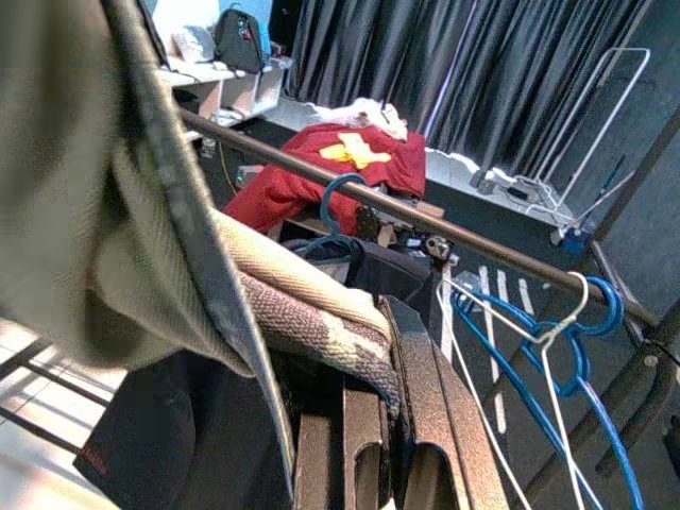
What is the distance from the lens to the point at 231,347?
7.1 cm

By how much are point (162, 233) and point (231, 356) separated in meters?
0.02

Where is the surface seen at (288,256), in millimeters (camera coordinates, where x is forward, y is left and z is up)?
(77, 9, -1)

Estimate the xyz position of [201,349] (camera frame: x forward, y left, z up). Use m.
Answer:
(0.074, 0.023, -0.017)

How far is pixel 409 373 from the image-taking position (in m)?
0.07

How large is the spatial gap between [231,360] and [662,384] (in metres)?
0.57

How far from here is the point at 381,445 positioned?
0.07 m

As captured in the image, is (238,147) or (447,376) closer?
(447,376)

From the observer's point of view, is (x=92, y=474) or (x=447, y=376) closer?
(x=447, y=376)

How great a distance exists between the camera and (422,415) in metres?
0.07

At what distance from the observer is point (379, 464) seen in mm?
67

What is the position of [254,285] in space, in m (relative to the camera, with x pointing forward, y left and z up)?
(0.070, 0.014, -0.005)

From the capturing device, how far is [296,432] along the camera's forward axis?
70mm

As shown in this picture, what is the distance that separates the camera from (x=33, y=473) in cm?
88.9

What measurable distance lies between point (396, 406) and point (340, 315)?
1.8 centimetres

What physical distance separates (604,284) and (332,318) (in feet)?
1.61

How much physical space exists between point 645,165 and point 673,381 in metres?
0.39

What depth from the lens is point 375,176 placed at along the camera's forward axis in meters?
1.51

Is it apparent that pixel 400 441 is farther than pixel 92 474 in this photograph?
No

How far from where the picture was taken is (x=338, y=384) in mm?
74
